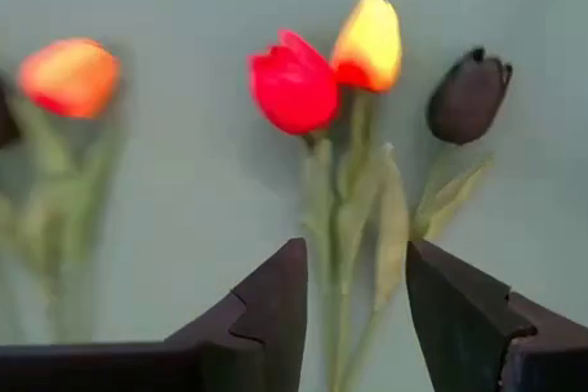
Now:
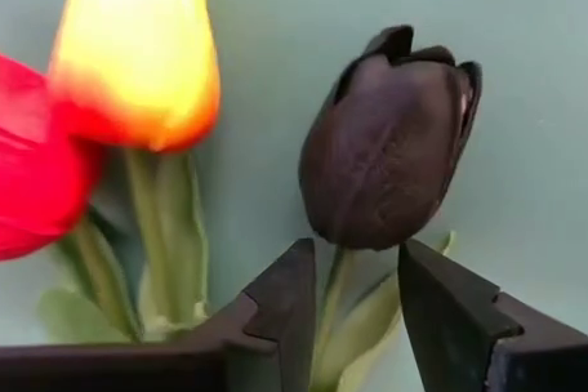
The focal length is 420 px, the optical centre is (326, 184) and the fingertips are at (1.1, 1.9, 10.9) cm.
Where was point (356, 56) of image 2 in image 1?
[461, 52]
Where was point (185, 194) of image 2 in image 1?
[368, 115]
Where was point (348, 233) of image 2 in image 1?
[447, 136]
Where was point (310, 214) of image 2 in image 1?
[430, 126]
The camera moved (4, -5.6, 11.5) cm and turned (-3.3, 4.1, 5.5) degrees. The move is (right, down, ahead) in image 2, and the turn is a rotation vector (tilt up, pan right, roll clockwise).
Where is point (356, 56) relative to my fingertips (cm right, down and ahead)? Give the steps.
Same point in image 1: (461, 52)
Lens distortion: small
With the camera's turn undone = (461, 52) rotated by (3.3, -4.1, -5.5) degrees = (417, 17)
Parallax in x = 417 - 356 = 61 px
Pixels from centre = 417 - 326 = 91 px
Depth = (focal length * move right - pixels from centre * move ahead) / parallax = (420 * 4 - 91 * 11.5) / 61 = (1680 - 1046.5) / 61 = 633.5 / 61 = 10.4 cm
Right of the camera = (x - centre x) * depth / focal length = (356 - 326) * 10.4 / 420 = 0.7 cm
Down from the camera = (y - centre y) * depth / focal length = (56 - 184) * 10.4 / 420 = -3.2 cm
Offset = (right, down, depth) - fingertips = (0.7, -3.2, 10.4) - (1.1, 1.9, 10.9) = (-0.4, -5.1, -0.5) cm
Would the fingertips close on that exact spot? no
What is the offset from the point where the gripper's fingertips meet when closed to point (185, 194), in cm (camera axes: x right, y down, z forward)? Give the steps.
Same point in image 1: (368, 115)
Lens distortion: small
With the camera's turn undone = (368, 115) rotated by (3.3, -4.1, -5.5) degrees = (330, 88)
Parallax in x = 330 - 185 = 145 px
Pixels from centre = 330 - 326 = 4 px
Depth = (focal length * move right - pixels from centre * move ahead) / parallax = (420 * 4 - 4 * 11.5) / 145 = (1680 - 46) / 145 = 1634 / 145 = 11.3 cm
Right of the camera = (x - centre x) * depth / focal length = (185 - 326) * 11.3 / 420 = -3.8 cm
Down from the camera = (y - centre y) * depth / focal length = (194 - 184) * 11.3 / 420 = 0.3 cm
Offset = (right, down, depth) - fingertips = (-3.8, 0.3, 11.3) - (1.1, 1.9, 10.9) = (-4.9, -1.6, 0.4) cm
Would the fingertips close on that exact spot? maybe
